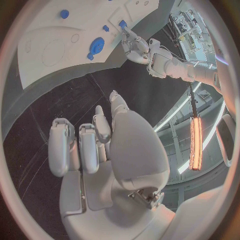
foreground pick, pixel <70, 99> vs pixel <154, 123> ... pixel <70, 99>
nearer the camera, pixel <108, 108> or pixel <76, 110> ... pixel <76, 110>
pixel <160, 125> observed depth (inches) ... 85.4
distance from camera to pixel <122, 62> (inches) ... 24.5
pixel <171, 173> depth (from camera) (inches) ... 70.4
